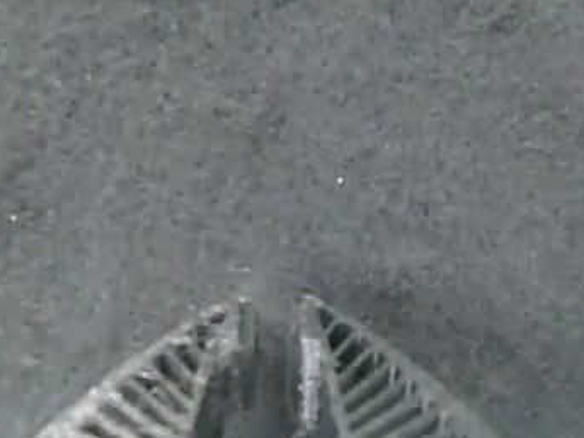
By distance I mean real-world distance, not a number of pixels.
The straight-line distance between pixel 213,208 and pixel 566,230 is 6.6cm.
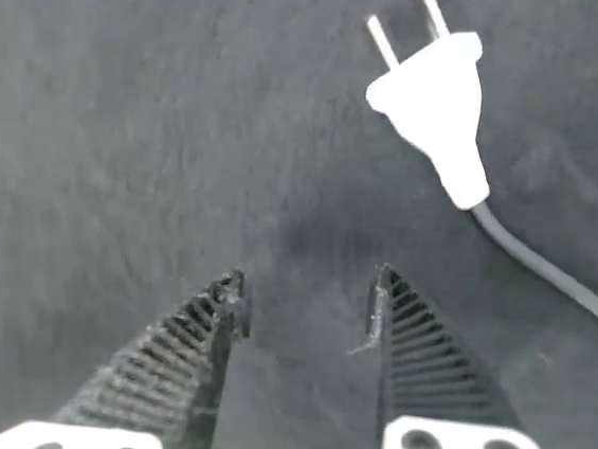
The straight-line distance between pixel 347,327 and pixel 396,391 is 5.4cm.
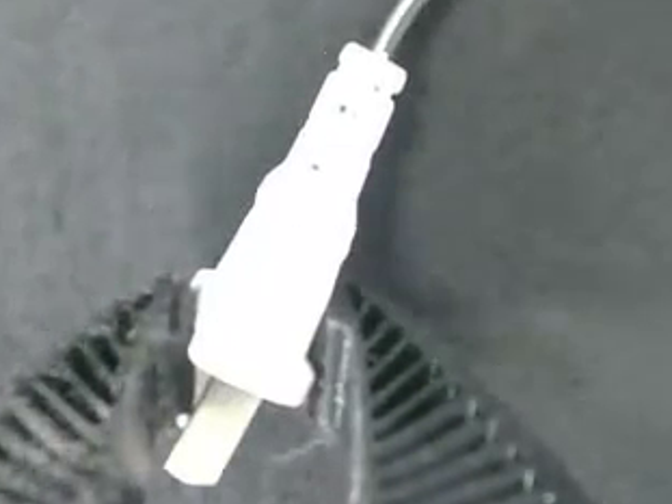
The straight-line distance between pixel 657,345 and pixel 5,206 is 8.3cm.
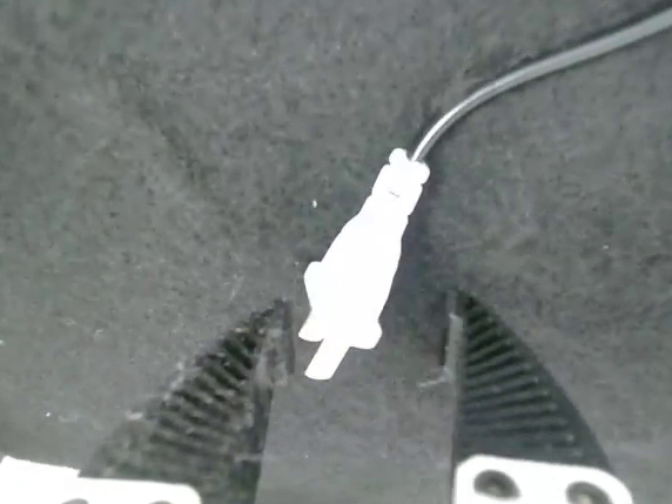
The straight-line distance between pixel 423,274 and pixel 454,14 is 5.6cm.
